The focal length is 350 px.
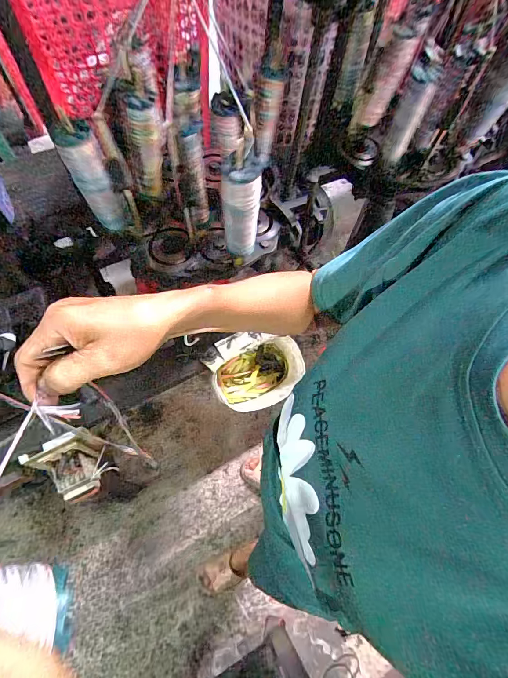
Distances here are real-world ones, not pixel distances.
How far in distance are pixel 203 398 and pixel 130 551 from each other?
521 mm

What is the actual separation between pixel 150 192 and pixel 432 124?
19.60 inches

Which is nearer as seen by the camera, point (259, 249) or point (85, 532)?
point (259, 249)

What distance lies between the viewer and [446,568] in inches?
7.36

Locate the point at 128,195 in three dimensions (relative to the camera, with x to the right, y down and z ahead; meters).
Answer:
(-0.175, -0.200, 0.481)

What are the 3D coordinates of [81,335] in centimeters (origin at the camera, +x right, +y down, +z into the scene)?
(-11.5, -0.2, 23.1)

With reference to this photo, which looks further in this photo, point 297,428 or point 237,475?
point 237,475

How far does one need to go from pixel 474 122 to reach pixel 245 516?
116.4 cm

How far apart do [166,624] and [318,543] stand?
1.04 metres

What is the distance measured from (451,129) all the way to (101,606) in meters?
1.45

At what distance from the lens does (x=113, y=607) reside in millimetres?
1003

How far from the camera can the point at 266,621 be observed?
973 mm

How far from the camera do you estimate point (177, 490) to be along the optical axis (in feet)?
3.71

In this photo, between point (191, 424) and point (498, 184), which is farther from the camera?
point (191, 424)

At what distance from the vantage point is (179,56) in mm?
623

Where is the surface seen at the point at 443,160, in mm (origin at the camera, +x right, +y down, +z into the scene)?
(365, -343, 666)

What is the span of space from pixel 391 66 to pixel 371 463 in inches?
26.24

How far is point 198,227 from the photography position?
0.56 meters

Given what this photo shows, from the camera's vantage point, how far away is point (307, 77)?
0.75 metres

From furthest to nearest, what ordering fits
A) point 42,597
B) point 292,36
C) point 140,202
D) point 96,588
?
point 96,588, point 292,36, point 140,202, point 42,597

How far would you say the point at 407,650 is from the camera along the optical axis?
19.6 centimetres

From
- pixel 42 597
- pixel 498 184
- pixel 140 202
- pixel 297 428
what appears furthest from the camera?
pixel 140 202

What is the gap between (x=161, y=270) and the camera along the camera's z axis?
0.54 meters
